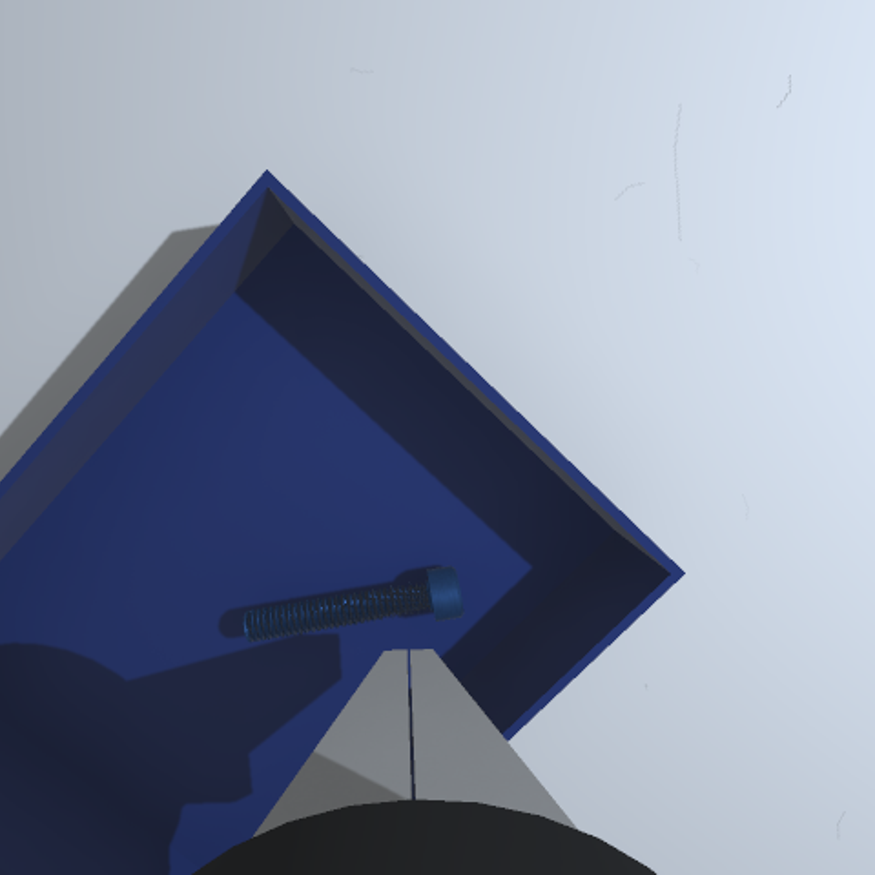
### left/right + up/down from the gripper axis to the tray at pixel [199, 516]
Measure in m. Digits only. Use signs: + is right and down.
-0.065, -0.034

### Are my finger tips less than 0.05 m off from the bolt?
yes

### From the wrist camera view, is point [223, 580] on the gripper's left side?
yes

